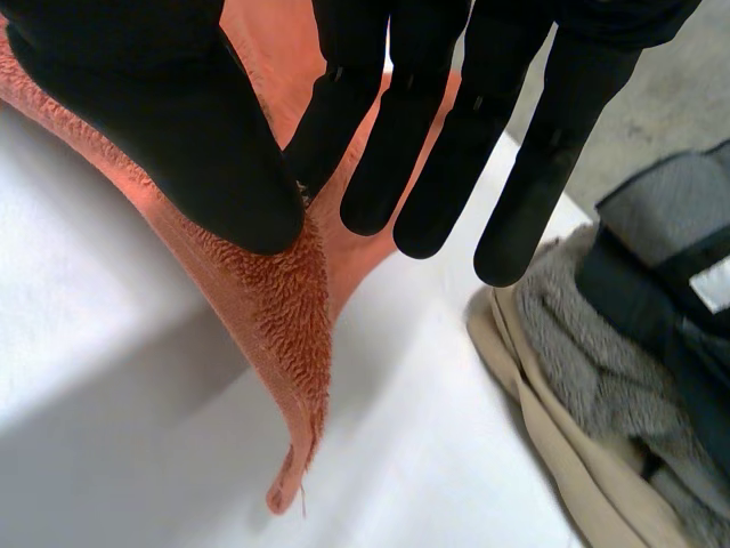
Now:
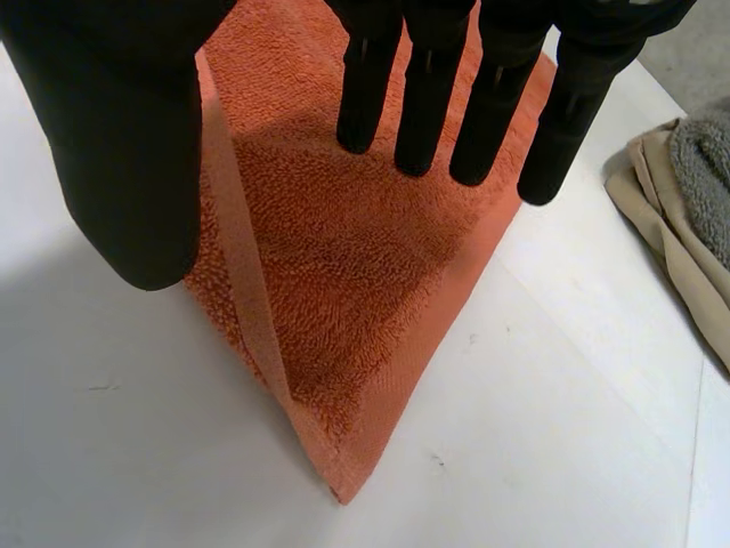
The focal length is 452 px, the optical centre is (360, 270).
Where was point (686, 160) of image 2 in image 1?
[531, 313]
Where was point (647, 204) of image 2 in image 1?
[505, 353]
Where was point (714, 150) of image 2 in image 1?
[556, 306]
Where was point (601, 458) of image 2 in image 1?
out of view
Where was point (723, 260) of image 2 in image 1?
[581, 425]
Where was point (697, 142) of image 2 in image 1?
[540, 296]
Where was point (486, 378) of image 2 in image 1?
out of view
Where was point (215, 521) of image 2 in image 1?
out of view
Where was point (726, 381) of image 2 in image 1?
out of view
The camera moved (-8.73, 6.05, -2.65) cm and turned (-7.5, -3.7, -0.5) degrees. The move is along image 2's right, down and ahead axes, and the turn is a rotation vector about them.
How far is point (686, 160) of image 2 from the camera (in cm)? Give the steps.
Same point in image 1: (531, 313)
Lens distortion: small
Corrected for the turn = (531, 313) rotated by (7.5, 3.7, 0.5) degrees = (564, 256)
Disparity in x = 564 − 686 = -122 px
Pixels from centre = 564 − 360 = 204 px
Depth = (focal length × move right − pixels from centre × move ahead) / disparity = (452 × (-8.73) − 204 × (-2.65)) / (-122) = (-3945.96 − (-540.6)) / (-122) = -3405.36 / (-122) = 27.9 cm
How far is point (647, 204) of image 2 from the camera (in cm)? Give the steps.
Same point in image 1: (505, 353)
Lens distortion: small
Corrected for the turn = (505, 353) rotated by (7.5, 3.7, 0.5) degrees = (535, 296)
Disparity in x = 535 − 647 = -112 px
Pixels from centre = 535 − 360 = 175 px
Depth = (focal length × move right − pixels from centre × move ahead) / disparity = (452 × (-8.73) − 175 × (-2.65)) / (-112) = (-3945.96 − (-463.75)) / (-112) = -3482.21 / (-112) = 31.1 cm
